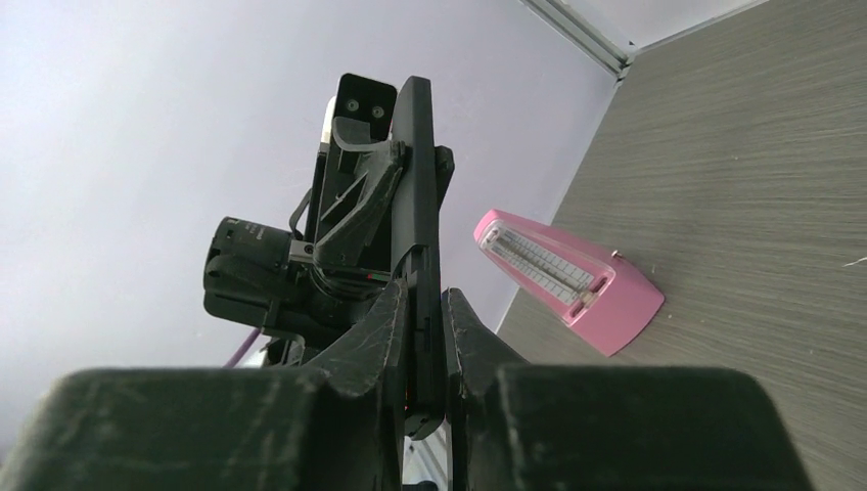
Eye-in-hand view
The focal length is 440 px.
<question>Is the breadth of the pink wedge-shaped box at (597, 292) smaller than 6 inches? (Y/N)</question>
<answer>Y</answer>
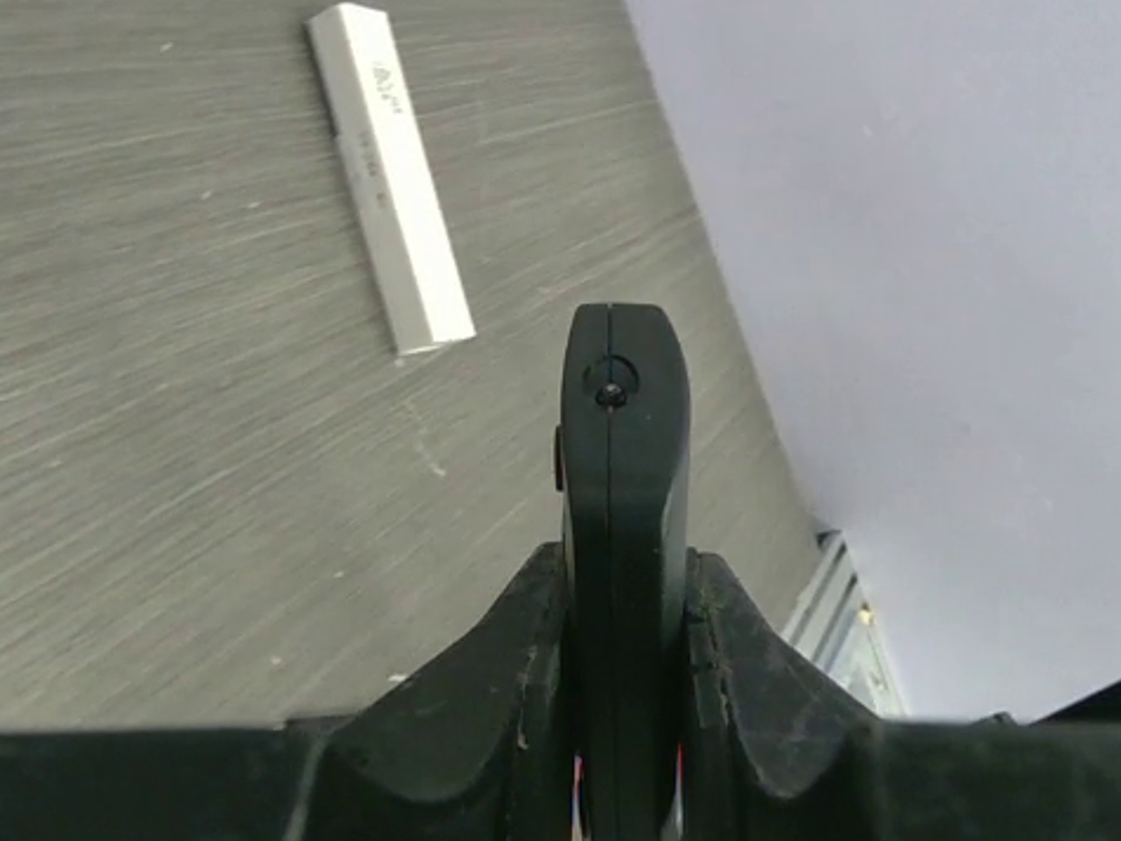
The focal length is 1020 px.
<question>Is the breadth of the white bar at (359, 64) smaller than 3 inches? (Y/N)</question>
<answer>Y</answer>
